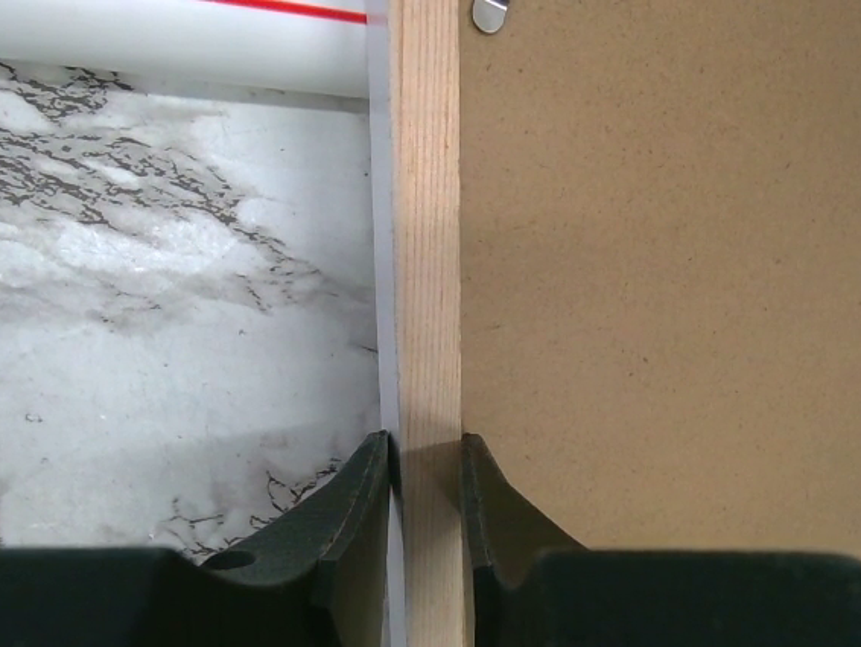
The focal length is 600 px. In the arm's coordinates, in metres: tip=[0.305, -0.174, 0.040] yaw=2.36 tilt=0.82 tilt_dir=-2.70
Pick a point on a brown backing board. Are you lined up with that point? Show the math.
Brown backing board: at (700, 175)
Going straight down, the gripper lands at: (426, 448)
Gap right in the image ≈ 0.073 m
Gap up in the image ≈ 0.070 m
Image right, in the arm's axes = (cos(yaw), sin(yaw)) = (cos(2.36), sin(2.36)) = (-0.710, 0.704)
Image up, in the arm's axes = (-sin(yaw), cos(yaw)) = (-0.704, -0.710)
Move = gap right × image right + gap up × image up = 0.073 × (-0.710, 0.704) + 0.070 × (-0.704, -0.710) = (-0.101, 0.002) m
Target = tip + move = (0.305, -0.174) + (-0.101, 0.002) = (0.204, -0.172) m
Length of the move = √((-0.101)² + 0.002²) = 0.101 m
Lined up (within 0.02 m)? 0.101 ≥ 0.02, so no
